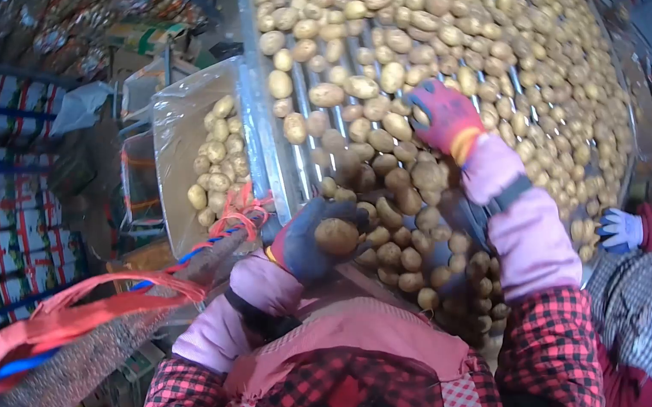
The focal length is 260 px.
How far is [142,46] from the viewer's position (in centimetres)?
74.6

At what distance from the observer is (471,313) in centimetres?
47.5

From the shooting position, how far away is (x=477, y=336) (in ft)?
1.574

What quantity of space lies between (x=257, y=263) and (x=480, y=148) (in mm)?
334

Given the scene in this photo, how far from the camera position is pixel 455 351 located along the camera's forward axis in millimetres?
194

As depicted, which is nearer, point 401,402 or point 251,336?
point 401,402

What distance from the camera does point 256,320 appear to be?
325 mm

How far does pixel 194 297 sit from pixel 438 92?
0.376 metres

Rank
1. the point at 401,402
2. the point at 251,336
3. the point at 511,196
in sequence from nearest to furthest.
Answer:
the point at 401,402
the point at 511,196
the point at 251,336

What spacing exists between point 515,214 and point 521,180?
0.143 feet

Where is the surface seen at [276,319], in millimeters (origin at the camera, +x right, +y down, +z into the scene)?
(-72, 168, 352)

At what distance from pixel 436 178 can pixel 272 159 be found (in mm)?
282

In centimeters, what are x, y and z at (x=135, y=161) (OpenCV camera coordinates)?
(-64.7, -13.6, 71.3)

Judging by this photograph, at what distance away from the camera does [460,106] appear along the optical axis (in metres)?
0.315

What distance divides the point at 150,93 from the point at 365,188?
909 millimetres

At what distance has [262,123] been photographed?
44.5 centimetres

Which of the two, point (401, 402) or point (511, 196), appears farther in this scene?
point (511, 196)

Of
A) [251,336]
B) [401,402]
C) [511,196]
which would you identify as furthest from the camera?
[251,336]

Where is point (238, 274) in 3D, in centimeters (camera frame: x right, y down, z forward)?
(-12.3, 10.0, 34.5)

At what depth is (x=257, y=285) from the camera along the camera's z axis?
1.089 ft

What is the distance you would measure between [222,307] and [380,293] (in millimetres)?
283

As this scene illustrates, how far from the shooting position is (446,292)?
48.5 centimetres
